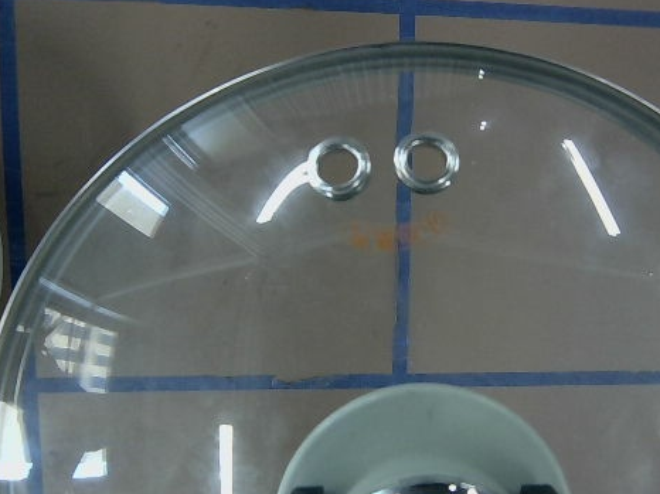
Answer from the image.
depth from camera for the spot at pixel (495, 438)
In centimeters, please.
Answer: 13.4
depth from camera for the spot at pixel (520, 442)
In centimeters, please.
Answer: 13.7
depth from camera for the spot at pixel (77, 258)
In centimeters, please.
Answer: 18.0
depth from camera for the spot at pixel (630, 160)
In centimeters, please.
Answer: 17.8
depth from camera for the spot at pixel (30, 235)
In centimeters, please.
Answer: 41.0
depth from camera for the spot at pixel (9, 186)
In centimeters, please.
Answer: 40.7
